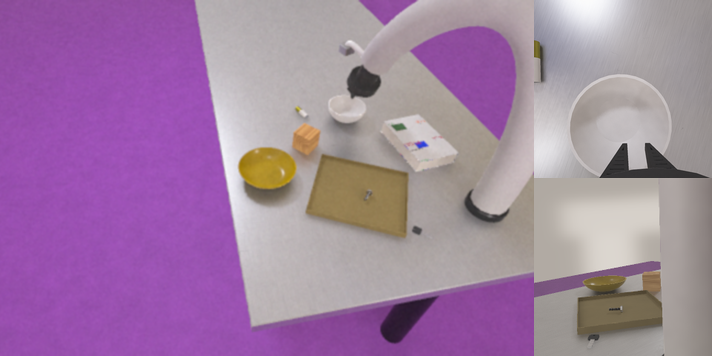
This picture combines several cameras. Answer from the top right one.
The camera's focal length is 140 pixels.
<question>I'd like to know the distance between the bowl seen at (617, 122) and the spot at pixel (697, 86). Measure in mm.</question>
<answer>Best guess: 123 mm.</answer>
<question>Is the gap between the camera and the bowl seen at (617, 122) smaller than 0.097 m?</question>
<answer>no</answer>
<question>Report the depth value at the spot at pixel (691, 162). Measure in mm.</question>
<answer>About 195 mm from the camera.</answer>
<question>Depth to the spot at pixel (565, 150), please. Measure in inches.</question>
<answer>Around 7.1 in.</answer>
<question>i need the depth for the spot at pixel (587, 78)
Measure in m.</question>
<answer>I'd estimate 0.185 m.</answer>
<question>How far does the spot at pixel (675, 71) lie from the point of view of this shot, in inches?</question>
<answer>Estimated at 7.7 in.</answer>
